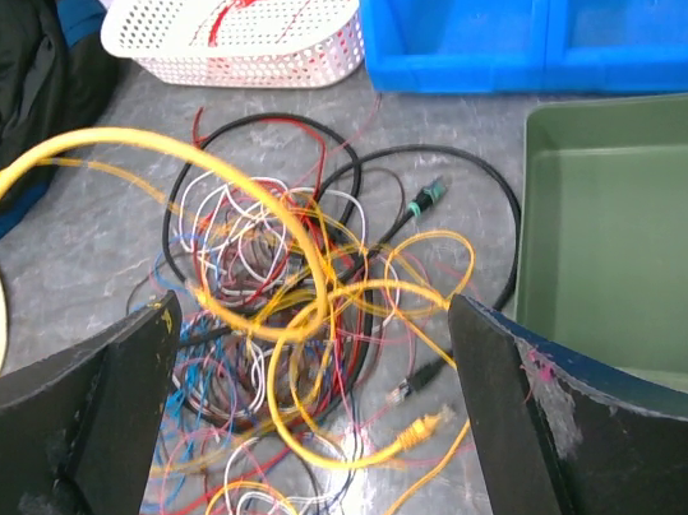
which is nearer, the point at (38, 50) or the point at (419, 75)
The point at (419, 75)
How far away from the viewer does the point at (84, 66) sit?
61.0 cm
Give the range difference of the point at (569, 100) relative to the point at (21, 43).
-14.5 cm
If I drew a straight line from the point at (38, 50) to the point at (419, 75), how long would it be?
47.9 cm
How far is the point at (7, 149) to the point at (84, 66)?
14.1 cm
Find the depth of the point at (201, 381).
43.9 cm
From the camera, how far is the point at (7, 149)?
57.1 cm
